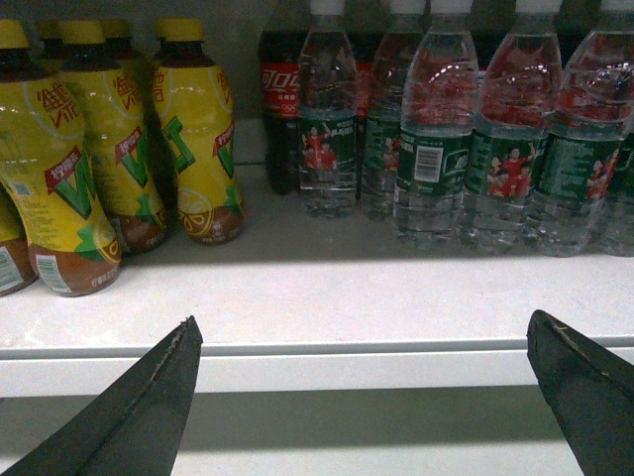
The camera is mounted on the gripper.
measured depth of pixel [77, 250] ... 32.0 centimeters
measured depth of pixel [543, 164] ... 36.3 centimeters
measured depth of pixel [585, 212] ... 36.3 centimeters
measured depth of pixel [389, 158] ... 41.8 centimeters
